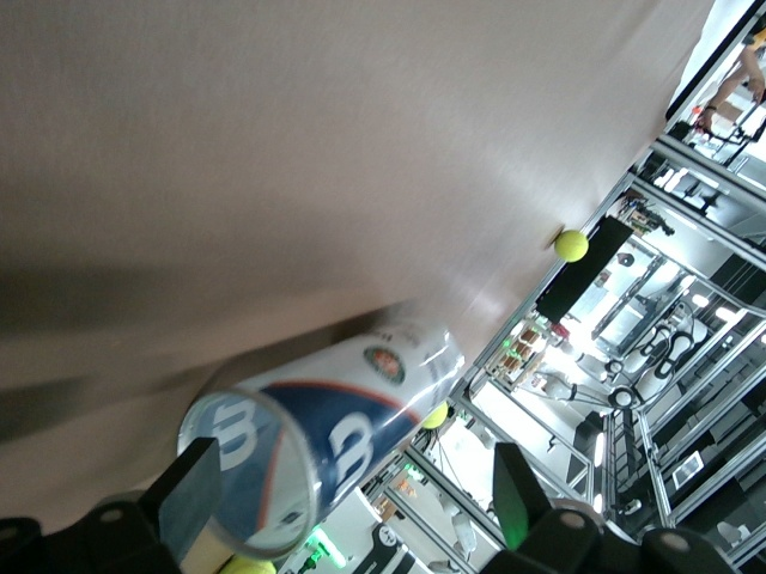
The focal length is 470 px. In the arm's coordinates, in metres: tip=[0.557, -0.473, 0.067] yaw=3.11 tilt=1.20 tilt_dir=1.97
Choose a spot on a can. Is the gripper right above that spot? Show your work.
Can: at (306, 427)
Spot straight below the gripper: (224, 337)
Gap right in the image ≈ -0.002 m
Gap up in the image ≈ -0.020 m
Image right, in the arm's axes = (cos(yaw), sin(yaw)) = (cos(3.11), sin(3.11)) = (-1.000, 0.032)
Image up, in the arm's axes = (-sin(yaw), cos(yaw)) = (-0.032, -1.000)
Move = gap right * image right + gap up * image up = -0.002 * (-1.000, 0.032) + (-0.020) * (-0.032, -1.000) = (0.003, 0.020) m
New position = tip + move = (0.557, -0.473) + (0.003, 0.020) = (0.560, -0.453) m
Length of the move = sqrt(0.003^2 + 0.020^2) = 0.02022 m
Lined up (within 0.02 m)? 0.02022 >= 0.02, so no
